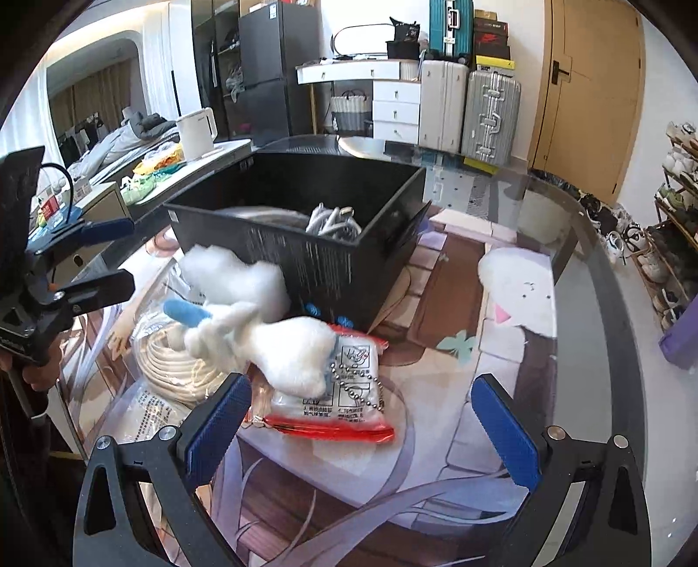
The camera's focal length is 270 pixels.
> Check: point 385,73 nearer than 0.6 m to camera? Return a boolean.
false
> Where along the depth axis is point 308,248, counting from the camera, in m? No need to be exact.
0.12 m
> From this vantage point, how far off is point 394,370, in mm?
152 mm
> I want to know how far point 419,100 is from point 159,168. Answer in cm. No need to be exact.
162 cm
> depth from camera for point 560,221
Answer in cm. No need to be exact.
30 cm
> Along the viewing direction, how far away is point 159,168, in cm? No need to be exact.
87 cm
